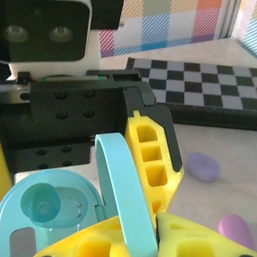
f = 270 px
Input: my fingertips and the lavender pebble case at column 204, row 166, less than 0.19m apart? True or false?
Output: false
